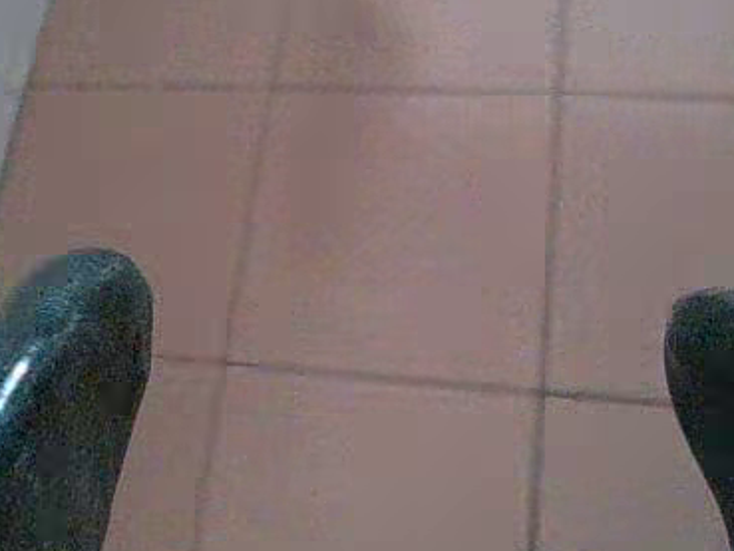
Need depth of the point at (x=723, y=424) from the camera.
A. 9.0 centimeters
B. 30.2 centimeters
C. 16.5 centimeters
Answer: A
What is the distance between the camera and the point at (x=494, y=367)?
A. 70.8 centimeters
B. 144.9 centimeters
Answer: A
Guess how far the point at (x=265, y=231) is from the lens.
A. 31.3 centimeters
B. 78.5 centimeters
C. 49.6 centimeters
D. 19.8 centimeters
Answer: B
